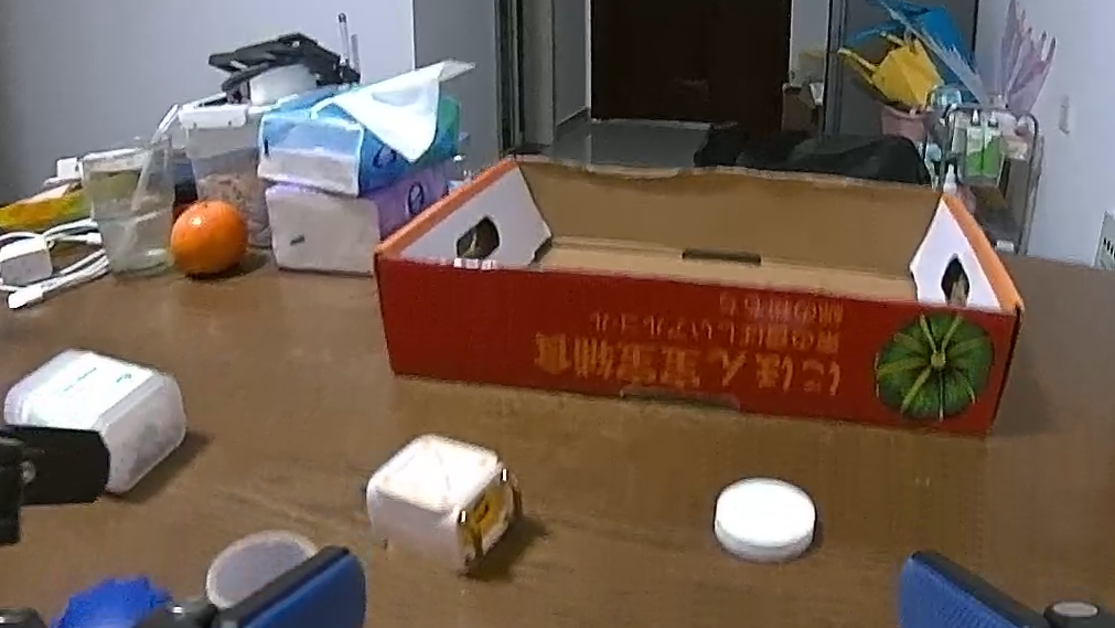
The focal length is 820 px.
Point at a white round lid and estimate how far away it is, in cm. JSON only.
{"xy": [763, 520], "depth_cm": 31.9}
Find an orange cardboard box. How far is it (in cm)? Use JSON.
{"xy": [794, 296], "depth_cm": 37.4}
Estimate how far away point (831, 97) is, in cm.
299.6
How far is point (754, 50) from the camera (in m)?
4.494
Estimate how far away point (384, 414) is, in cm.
40.8
